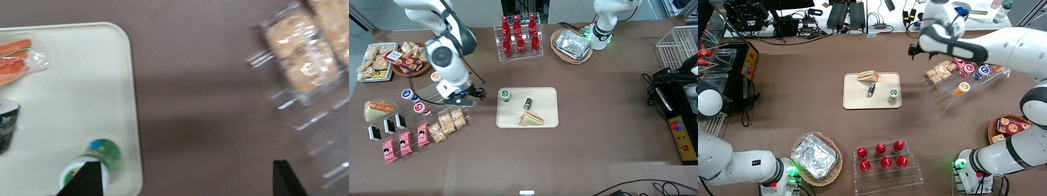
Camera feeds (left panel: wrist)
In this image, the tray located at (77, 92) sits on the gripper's left.
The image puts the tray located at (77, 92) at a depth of 41.9 centimeters.
